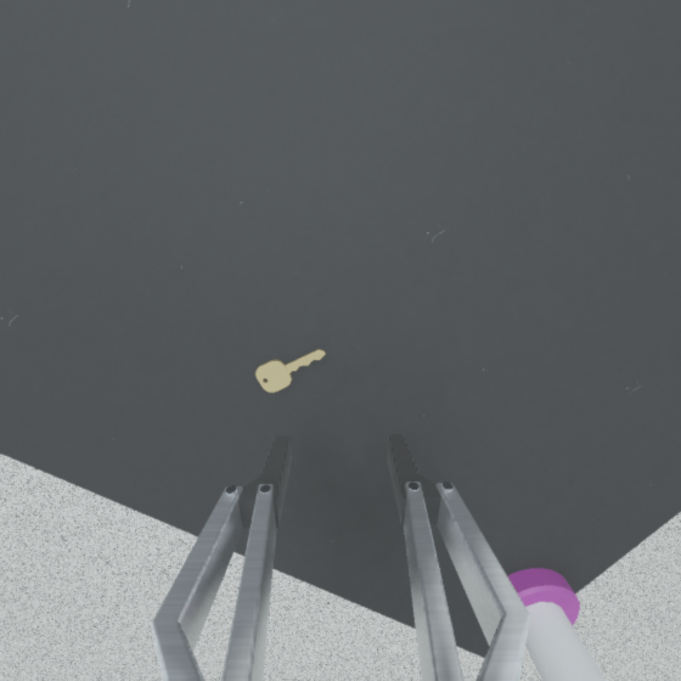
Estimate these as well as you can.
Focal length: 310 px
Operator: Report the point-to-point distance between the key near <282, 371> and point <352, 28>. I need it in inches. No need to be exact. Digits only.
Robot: 9
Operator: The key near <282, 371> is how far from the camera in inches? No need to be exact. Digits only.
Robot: 10
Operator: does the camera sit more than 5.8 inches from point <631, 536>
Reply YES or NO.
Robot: YES.
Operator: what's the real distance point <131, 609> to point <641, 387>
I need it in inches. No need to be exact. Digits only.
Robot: 90
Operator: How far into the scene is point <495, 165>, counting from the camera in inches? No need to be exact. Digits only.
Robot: 8
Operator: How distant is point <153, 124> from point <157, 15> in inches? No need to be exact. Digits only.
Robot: 2
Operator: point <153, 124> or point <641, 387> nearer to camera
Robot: point <153, 124>
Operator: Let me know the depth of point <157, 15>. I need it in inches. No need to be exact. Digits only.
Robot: 7
